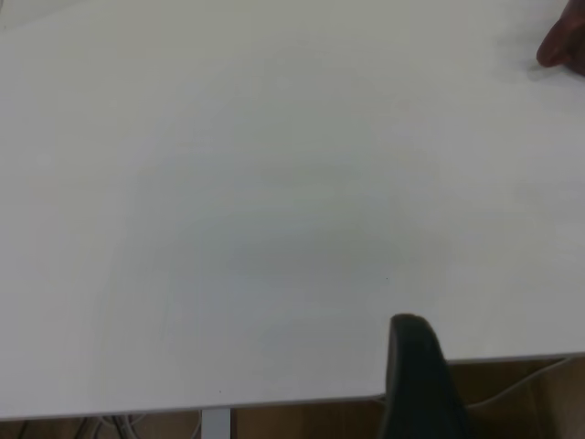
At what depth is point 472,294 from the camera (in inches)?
18.70

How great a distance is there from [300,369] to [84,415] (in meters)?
0.177

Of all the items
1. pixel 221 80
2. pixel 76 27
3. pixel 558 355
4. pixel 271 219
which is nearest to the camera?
pixel 558 355

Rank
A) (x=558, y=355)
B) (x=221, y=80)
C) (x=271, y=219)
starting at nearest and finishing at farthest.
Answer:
(x=558, y=355) < (x=271, y=219) < (x=221, y=80)

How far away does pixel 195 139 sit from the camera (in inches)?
22.15

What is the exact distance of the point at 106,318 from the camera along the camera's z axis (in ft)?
1.597

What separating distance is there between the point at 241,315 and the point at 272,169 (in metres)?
0.147

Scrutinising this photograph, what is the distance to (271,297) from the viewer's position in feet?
1.593

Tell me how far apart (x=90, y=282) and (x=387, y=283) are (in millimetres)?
262

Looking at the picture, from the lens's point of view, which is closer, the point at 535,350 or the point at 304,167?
the point at 535,350

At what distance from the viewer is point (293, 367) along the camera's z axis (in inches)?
18.06

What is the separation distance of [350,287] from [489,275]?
0.389ft

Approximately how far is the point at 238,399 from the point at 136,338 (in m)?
0.102

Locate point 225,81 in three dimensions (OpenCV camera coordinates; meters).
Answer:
(-0.077, -0.152, 0.592)

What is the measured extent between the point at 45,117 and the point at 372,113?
337 mm

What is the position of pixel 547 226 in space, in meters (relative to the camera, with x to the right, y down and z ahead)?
(0.219, 0.000, 0.497)

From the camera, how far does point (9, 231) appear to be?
530 millimetres

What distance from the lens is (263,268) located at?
497mm

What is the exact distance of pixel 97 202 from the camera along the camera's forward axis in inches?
21.17

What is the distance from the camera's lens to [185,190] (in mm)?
537

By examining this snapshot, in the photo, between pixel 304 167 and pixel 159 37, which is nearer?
pixel 304 167

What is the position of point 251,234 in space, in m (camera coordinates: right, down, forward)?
(-0.043, 0.008, 0.513)

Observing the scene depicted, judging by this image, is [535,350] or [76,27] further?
[76,27]
